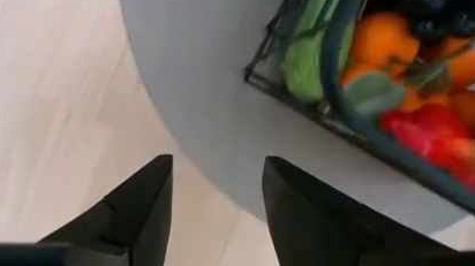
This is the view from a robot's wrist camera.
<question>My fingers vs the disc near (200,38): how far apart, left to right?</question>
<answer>left: 0.002 m</answer>
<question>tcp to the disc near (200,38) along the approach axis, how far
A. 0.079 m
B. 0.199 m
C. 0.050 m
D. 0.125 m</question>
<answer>D</answer>
